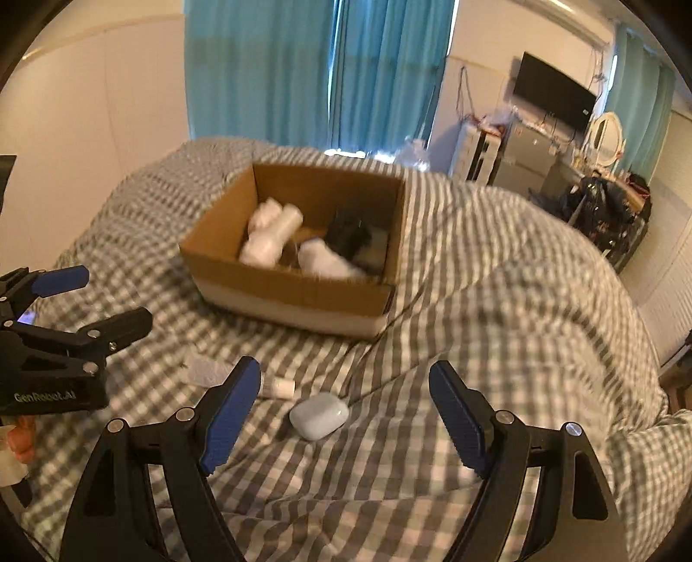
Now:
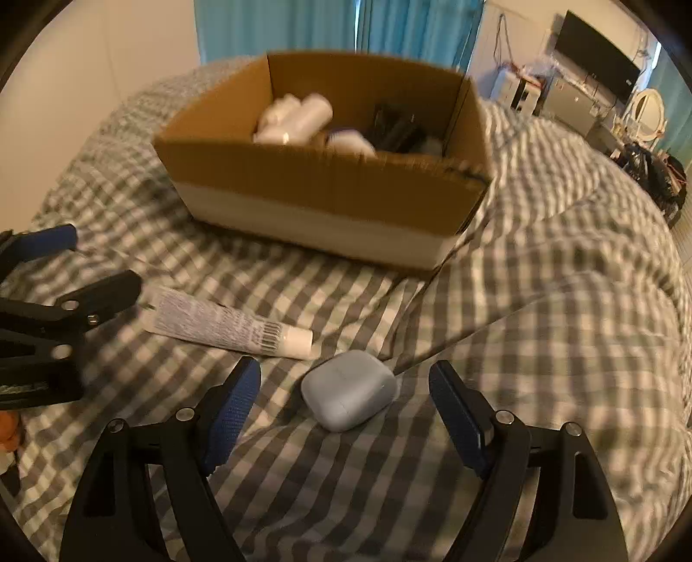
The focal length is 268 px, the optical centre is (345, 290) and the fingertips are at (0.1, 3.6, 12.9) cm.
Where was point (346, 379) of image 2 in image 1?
[318, 409]
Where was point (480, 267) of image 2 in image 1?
[407, 332]
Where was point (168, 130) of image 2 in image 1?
[188, 244]
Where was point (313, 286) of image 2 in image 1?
[294, 352]
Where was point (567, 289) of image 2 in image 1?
[465, 343]
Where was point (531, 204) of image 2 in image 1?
[457, 275]
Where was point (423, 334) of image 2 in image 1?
[366, 380]
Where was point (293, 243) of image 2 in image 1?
[278, 322]
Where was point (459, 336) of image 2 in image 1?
[389, 380]
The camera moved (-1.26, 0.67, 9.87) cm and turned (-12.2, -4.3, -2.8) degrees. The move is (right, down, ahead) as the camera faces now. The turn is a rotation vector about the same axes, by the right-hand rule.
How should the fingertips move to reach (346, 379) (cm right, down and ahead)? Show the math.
Same point in image 1: (318, 409)
Lens distortion: too large to triangulate
Estimated depth ≈ 13.7 cm
Right of the camera ≈ 0.0 cm
Down from the camera ≈ 4.8 cm
From the fingertips = (right, down, depth) - fingertips = (0.0, 4.8, 13.7) - (0.1, 3.6, 12.9) = (-0.1, 1.2, 0.8) cm
Is that point where the fingertips would close? maybe
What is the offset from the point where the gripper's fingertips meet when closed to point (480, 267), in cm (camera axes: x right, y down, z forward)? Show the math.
Same point in image 1: (407, 332)
Lens distortion: too large to triangulate
Estimated depth ≈ 18.0 cm
Right of the camera ≈ 10.0 cm
Down from the camera ≈ -1.7 cm
From the fingertips = (right, down, depth) - fingertips = (10.0, -1.7, 18.0) - (0.1, 3.6, 12.9) = (9.9, -5.3, 5.1) cm
Is that point where the fingertips would close? no
